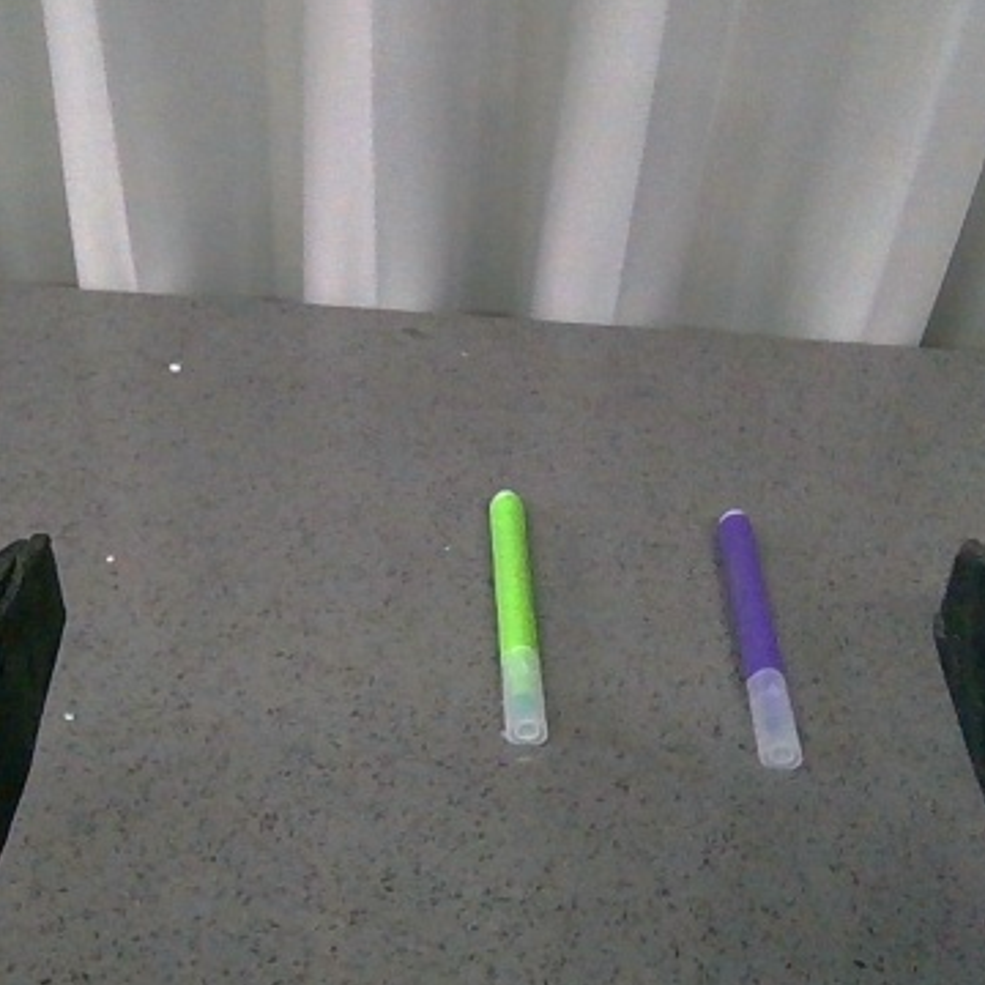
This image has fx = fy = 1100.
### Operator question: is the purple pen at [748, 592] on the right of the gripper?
yes

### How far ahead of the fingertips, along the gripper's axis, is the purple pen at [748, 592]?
27.8 cm

